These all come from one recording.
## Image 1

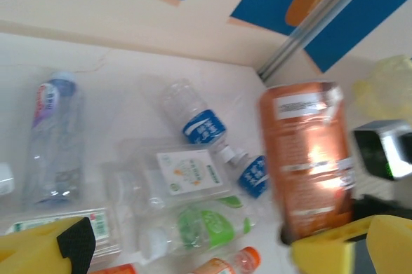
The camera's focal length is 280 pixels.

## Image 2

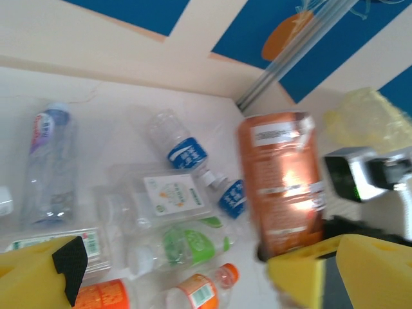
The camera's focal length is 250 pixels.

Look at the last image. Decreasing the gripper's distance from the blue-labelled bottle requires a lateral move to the left.
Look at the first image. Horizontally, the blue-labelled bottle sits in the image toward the left.
